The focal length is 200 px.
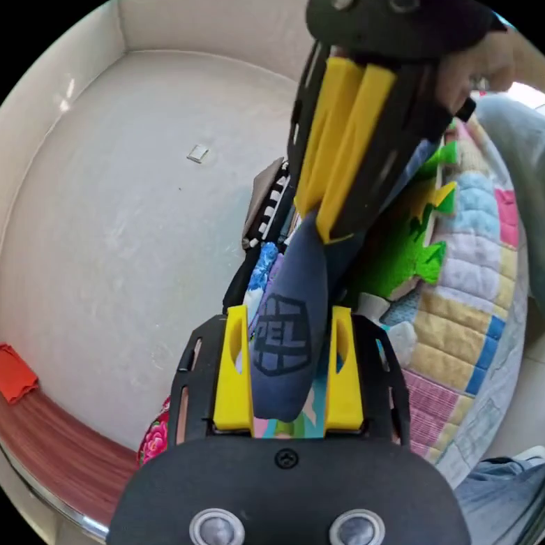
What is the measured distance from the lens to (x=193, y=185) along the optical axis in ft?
4.012

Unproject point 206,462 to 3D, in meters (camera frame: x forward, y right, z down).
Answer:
(0.037, -0.021, 0.052)

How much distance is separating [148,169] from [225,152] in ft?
1.813

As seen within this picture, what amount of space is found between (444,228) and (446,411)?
225 mm

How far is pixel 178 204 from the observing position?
3.950 feet

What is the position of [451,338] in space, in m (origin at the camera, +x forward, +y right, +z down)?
(0.150, 0.198, 0.065)

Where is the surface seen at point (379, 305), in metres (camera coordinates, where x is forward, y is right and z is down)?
(0.227, 0.138, 0.040)

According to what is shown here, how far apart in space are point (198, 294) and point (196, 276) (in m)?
0.117

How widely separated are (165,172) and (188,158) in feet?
0.586

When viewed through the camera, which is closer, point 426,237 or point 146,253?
point 426,237

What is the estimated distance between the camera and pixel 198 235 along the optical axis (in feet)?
4.044

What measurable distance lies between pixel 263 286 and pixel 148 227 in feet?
2.982

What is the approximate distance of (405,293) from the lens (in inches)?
8.40

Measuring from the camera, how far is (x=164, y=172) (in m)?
1.179

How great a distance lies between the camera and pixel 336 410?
5.6 centimetres

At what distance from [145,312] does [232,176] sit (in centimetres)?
107.4

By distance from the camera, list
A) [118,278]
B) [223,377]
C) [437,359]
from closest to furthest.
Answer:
[223,377] → [437,359] → [118,278]

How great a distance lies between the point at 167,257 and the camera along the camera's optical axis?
1187mm

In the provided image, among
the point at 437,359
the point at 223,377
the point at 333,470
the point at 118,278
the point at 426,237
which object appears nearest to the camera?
the point at 333,470

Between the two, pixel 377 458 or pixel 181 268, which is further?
pixel 181 268

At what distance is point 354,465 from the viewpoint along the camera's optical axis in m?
0.033

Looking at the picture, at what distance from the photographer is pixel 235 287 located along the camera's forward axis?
98.8 centimetres

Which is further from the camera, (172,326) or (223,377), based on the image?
(172,326)
